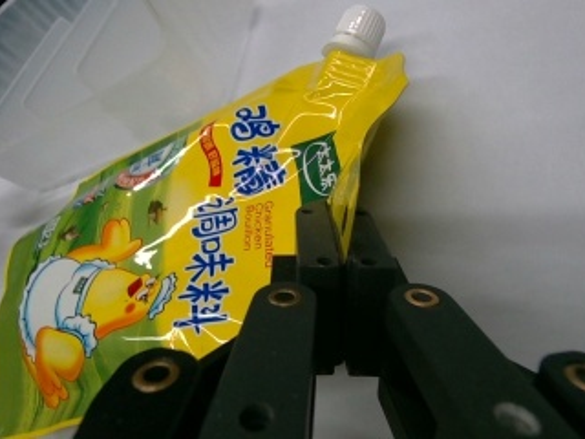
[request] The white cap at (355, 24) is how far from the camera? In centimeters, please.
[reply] It's 16.9 centimeters away.
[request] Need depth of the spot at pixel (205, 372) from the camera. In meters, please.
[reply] Roughly 0.062 meters.
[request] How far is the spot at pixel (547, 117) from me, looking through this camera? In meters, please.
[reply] Maybe 0.137 meters.
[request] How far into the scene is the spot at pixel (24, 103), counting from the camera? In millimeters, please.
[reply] Roughly 284 millimeters.
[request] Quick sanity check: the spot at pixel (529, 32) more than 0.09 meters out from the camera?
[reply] Yes.
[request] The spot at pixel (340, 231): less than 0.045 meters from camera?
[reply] No.
